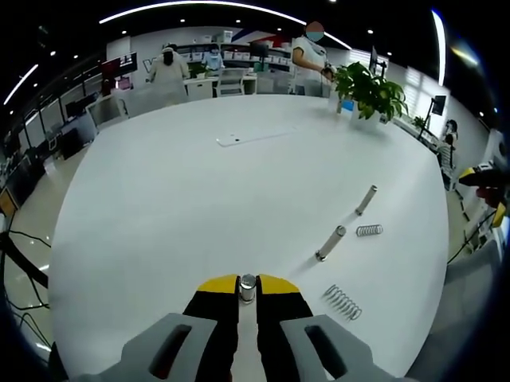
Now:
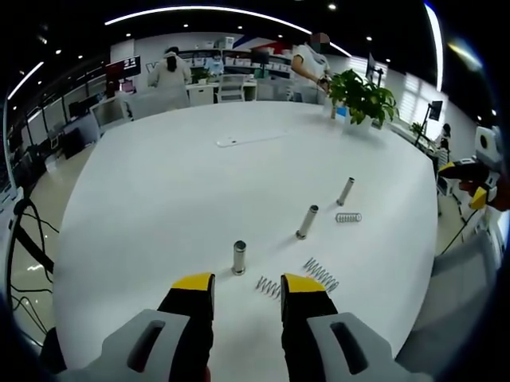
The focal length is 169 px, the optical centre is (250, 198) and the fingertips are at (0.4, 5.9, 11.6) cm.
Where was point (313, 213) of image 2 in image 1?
[339, 236]
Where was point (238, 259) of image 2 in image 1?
[245, 293]
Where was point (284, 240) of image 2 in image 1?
[302, 263]
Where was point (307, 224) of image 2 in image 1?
[331, 247]
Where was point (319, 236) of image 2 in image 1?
[340, 256]
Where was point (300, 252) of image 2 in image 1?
[321, 277]
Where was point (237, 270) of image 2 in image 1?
[246, 299]
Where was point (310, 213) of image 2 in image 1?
[335, 236]
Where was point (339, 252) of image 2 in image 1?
[361, 274]
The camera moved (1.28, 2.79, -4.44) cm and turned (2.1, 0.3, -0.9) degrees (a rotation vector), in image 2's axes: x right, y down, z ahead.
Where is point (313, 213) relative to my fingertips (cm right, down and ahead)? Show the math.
In image 1: (339, 236)
Lens distortion: too large to triangulate
Estimated depth ≈ 19.7 cm
Right of the camera ≈ 7.7 cm
Down from the camera ≈ 1.9 cm
Offset = (right, down, depth) - fingertips = (7.7, 1.9, 19.7) - (0.4, 5.9, 11.6) = (7.3, -4.0, 8.1) cm
Would closing now pinch that exact spot? no
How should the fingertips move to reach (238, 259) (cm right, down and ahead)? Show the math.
In image 1: (245, 293)
Lens distortion: too large to triangulate
Estimated depth ≈ 16.2 cm
Right of the camera ≈ -1.2 cm
Down from the camera ≈ 6.2 cm
Offset = (right, down, depth) - fingertips = (-1.2, 6.2, 16.2) - (0.4, 5.9, 11.6) = (-1.6, 0.3, 4.6) cm
Would closing now pinch that exact spot? no
